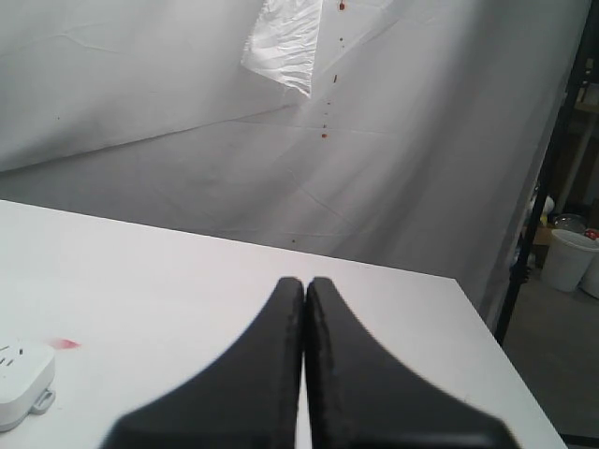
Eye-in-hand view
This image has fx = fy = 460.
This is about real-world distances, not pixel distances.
Going straight from the spot at pixel [101, 289] to the spot at pixel [146, 278] covers 56 mm.
The distance separating the spot at pixel [321, 208] and the spot at pixel [576, 384] is roughly 1380 mm.
Out of the spot at pixel [101, 289] and the spot at pixel [576, 384], the one further from the camera is the spot at pixel [576, 384].
From the viewpoint of this photo, the spot at pixel [316, 383] is 82 mm away.
The distance between the camera and the spot at pixel [146, 278] comes out to 566 mm.
Of the spot at pixel [576, 264] and the spot at pixel [321, 208], the one sitting further away is the spot at pixel [576, 264].
The distance from the camera to the spot at pixel [547, 232] is 2902 mm.
